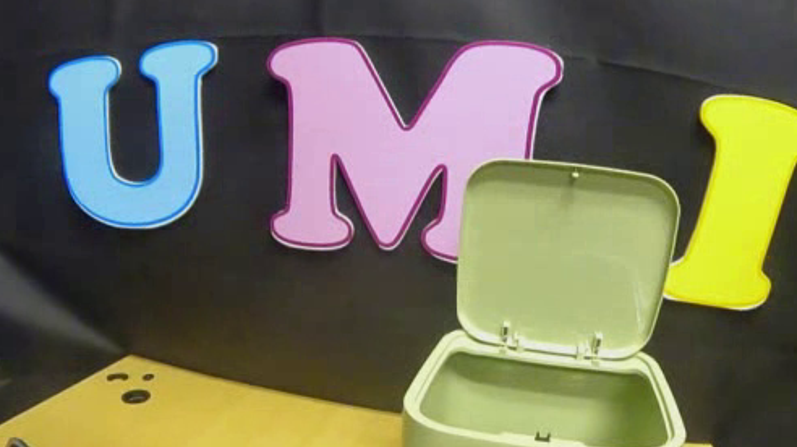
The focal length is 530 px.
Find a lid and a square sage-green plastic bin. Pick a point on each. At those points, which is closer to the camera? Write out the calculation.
Lid: at (564, 222), depth ~ 45.3 cm
Square sage-green plastic bin: at (541, 417), depth ~ 55.2 cm
Compare the depths: 45.3 < 55.2
Closer to the camera: lid
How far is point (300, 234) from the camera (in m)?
0.680
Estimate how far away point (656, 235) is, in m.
0.434
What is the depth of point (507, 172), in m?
0.444
